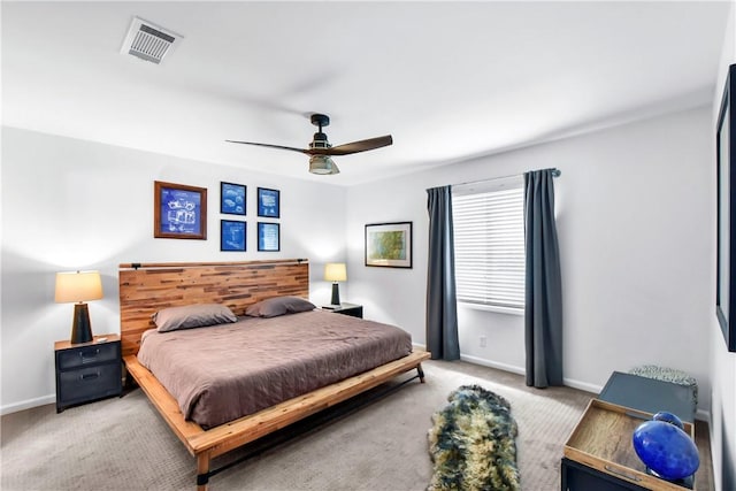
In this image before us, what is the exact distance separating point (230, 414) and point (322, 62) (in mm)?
2286

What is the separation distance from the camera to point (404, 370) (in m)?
3.36

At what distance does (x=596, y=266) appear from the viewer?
3.25 meters

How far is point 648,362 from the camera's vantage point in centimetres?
295

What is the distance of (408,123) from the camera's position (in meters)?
3.03

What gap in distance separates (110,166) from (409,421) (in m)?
3.92

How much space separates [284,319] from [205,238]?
1.43 metres

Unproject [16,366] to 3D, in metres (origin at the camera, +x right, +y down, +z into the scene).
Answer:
(-3.19, 1.10, 3.05)

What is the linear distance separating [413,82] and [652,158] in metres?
2.30

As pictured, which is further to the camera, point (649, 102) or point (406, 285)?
point (406, 285)

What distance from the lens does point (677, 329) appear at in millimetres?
2812

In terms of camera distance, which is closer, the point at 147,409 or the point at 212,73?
the point at 212,73

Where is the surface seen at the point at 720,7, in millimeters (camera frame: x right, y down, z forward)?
(1667, -1126, 1588)

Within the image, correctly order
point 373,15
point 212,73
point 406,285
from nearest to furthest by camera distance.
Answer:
point 373,15
point 212,73
point 406,285

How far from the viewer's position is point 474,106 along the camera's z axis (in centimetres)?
267

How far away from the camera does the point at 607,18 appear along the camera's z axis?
167 centimetres

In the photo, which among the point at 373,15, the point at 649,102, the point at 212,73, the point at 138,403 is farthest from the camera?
the point at 138,403

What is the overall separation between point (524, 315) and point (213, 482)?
317cm

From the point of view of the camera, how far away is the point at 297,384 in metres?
2.53

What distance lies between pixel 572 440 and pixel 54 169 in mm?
4594

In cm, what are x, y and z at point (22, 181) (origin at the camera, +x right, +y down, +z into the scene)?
(-318, -59, 309)

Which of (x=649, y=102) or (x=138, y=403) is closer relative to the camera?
(x=649, y=102)

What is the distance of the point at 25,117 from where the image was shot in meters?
2.84
